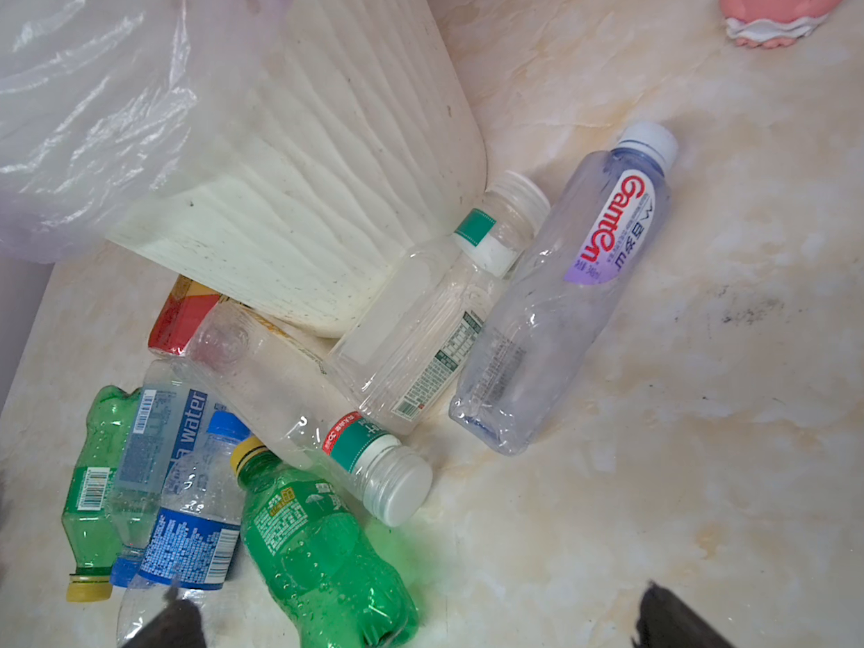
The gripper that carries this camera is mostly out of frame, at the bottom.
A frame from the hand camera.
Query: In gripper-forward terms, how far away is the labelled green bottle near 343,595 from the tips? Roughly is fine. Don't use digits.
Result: Four inches
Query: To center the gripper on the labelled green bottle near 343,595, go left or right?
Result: Left
